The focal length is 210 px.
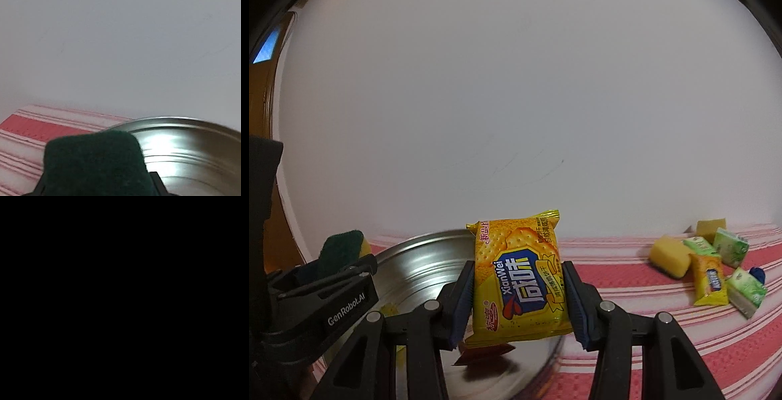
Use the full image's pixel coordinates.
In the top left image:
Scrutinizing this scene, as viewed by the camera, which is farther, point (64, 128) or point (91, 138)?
point (64, 128)

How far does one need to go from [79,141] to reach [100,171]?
0.064 feet

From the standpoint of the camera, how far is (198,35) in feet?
0.973

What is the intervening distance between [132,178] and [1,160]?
0.857 ft

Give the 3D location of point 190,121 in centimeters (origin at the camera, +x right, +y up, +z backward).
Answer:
(8.7, -2.8, -24.7)

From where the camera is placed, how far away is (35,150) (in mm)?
291

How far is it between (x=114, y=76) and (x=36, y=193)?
0.968 ft

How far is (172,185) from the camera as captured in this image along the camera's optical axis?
0.754ft

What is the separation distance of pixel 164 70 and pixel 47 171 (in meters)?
0.281

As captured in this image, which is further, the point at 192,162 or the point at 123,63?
the point at 123,63

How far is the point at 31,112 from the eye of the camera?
39.8cm

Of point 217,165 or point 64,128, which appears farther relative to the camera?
point 64,128

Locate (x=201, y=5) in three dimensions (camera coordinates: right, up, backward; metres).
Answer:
(0.122, 0.139, -0.275)

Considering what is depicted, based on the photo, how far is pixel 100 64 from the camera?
1.190ft

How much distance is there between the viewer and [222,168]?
226 millimetres

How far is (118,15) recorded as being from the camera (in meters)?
0.316

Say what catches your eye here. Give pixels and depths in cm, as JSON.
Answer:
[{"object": "green-and-yellow sponge", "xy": [98, 194], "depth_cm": 8.3}]

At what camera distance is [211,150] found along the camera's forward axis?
23.5 cm
